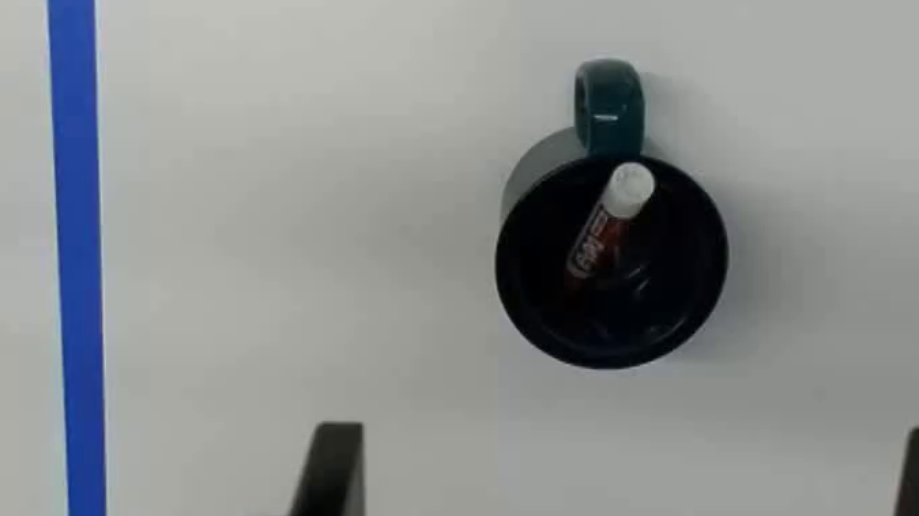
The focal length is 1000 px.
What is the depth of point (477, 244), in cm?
54.2
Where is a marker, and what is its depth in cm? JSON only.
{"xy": [605, 228], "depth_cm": 44.7}
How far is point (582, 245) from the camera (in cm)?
47.4
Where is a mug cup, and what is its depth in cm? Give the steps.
Location: (611, 354)
Edge pixels: (496, 284), (686, 172)
Span in pixels = sqrt((686 - 496)^2 + (284 - 172)^2) = 221 px
Real span: about 9.6 cm
Distance = focal length * real span / span in pixels = 1000 * 9.6 / 221 = 43.4 cm
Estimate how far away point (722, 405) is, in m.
0.577
